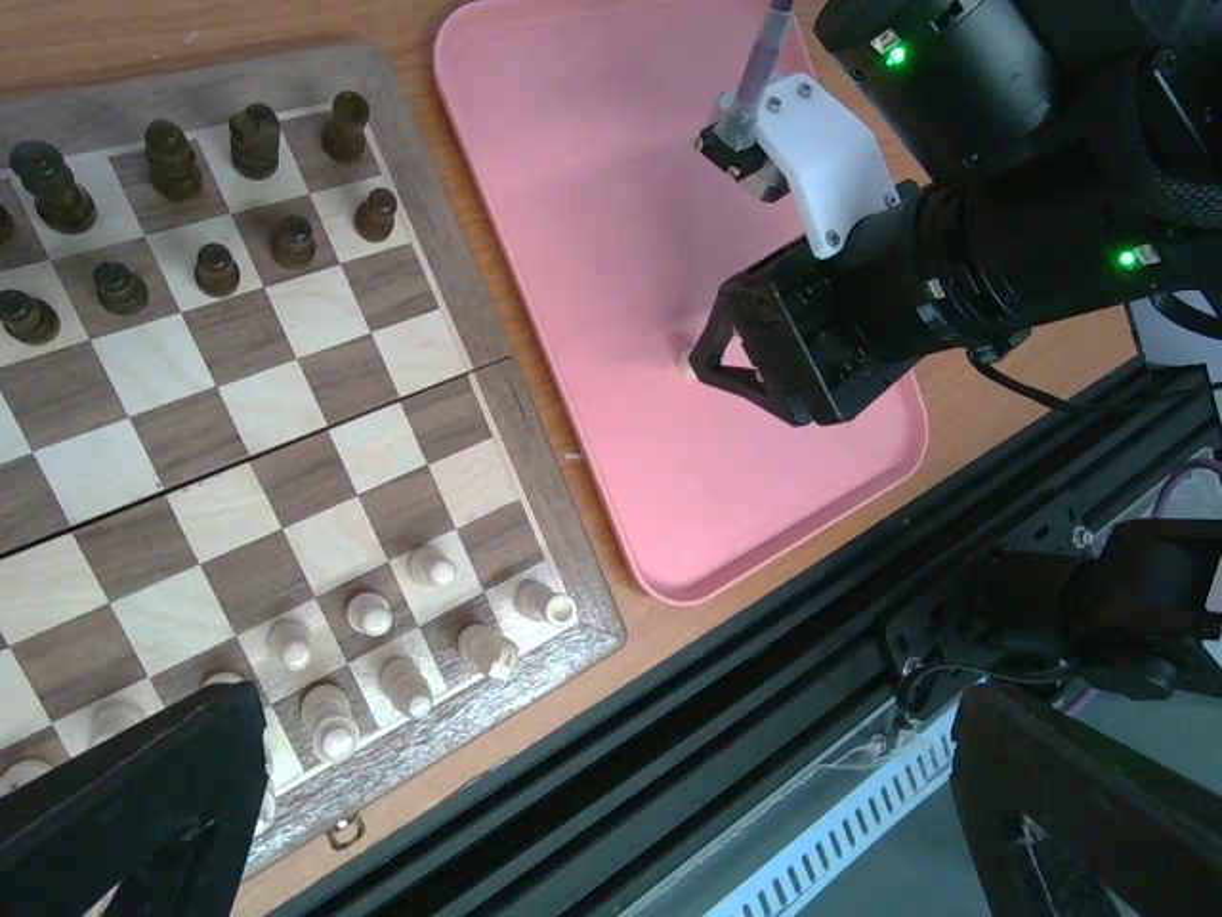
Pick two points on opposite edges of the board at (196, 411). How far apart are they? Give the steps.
Physical span ≈ 28.6 cm
Edge pixels: (68, 93), (357, 812)
Span in the image = sqrt((357 - 68)^2 + (812 - 93)^2) = 775 px
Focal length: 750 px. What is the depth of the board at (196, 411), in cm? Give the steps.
Depth = focal length * physical span / span in the image = 750 * 28.6 / 775 = 27.7 cm
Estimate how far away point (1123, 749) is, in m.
0.07
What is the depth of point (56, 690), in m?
0.25
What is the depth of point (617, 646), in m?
0.35
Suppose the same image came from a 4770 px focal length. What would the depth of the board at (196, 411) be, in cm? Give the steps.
Depth = focal length * physical span / span in the image = 4770 * 28.6 / 775 = 176.0 cm
